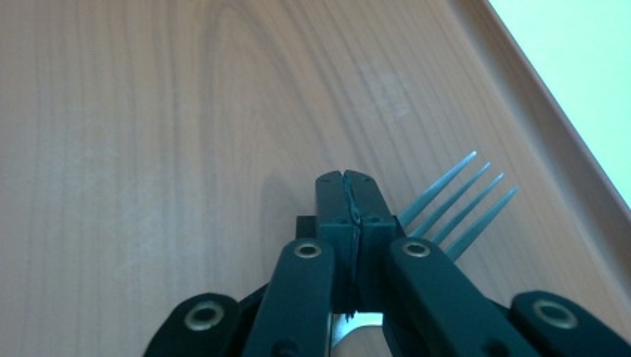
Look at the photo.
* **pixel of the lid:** lid not found
* **the point at (90, 57) range from camera:** 5.5 inches
* **fork (x, y):** (453, 201)
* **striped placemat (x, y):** not in this picture
